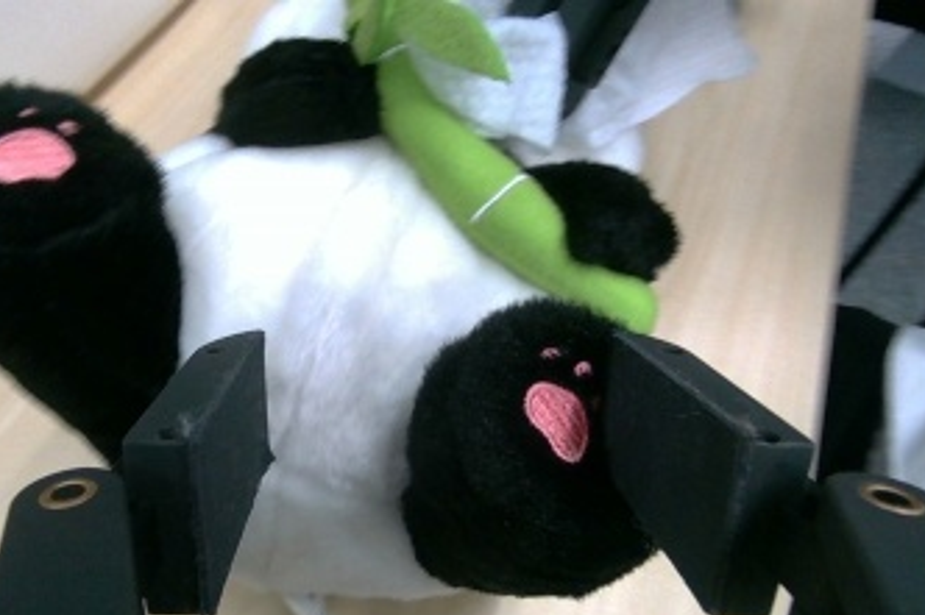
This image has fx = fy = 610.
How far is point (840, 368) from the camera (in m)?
0.33
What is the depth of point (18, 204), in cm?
9.9
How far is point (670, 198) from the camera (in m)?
0.27
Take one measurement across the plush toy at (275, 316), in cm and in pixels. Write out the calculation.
True size ≈ 12.6 cm
Opposite edges: (268, 585), (283, 42)
Size in pixels = √((283 - 268)² + (585 - 42)²) = 543 px
